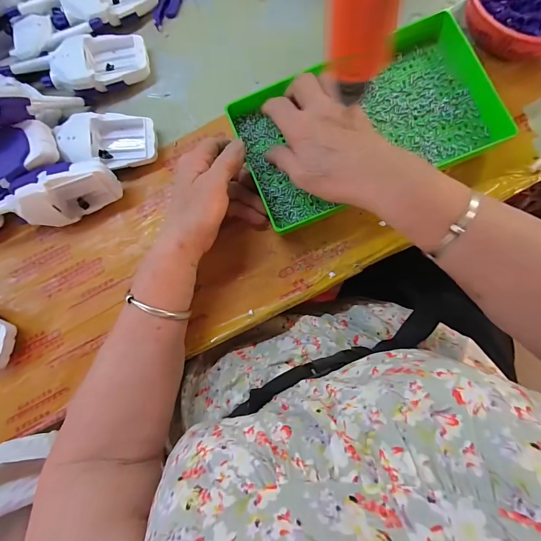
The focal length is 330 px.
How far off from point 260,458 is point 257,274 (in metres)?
0.193

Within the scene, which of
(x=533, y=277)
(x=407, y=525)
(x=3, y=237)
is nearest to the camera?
(x=407, y=525)

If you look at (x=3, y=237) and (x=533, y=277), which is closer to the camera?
(x=533, y=277)

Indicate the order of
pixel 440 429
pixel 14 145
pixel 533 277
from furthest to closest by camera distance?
pixel 14 145
pixel 533 277
pixel 440 429

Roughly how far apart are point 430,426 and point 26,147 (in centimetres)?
42.7

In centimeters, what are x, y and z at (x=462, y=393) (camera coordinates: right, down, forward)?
(10.4, 6.7, 18.8)

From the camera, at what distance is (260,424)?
0.221 m

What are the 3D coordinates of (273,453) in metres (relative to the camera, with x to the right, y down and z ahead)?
(0.001, 0.108, 0.198)

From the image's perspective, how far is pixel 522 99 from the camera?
35.1 cm

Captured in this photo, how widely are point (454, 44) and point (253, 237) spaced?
281 millimetres

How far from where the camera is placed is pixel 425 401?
0.191 meters

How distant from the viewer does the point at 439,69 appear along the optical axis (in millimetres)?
347

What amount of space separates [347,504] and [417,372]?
0.087 meters

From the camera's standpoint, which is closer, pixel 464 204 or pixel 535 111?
pixel 464 204

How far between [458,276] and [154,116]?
0.363 m

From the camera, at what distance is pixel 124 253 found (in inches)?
14.54

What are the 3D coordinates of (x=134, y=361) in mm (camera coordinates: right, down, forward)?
(-118, 79, 279)

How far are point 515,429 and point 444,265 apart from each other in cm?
13.7

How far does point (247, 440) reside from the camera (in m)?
0.210

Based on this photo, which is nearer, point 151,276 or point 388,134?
point 151,276

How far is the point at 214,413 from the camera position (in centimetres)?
31.9

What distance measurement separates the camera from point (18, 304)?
0.367 m

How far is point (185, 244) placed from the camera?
0.289 meters
